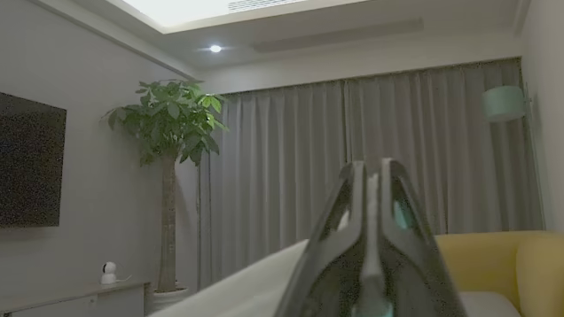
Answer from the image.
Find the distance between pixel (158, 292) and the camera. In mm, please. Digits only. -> 3312
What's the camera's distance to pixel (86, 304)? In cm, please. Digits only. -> 263.2
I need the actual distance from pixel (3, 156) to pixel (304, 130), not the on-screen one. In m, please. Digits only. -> 2.054
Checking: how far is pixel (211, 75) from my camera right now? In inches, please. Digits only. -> 164.5
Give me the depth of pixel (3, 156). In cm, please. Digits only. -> 256.8
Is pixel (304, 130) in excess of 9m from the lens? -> No.
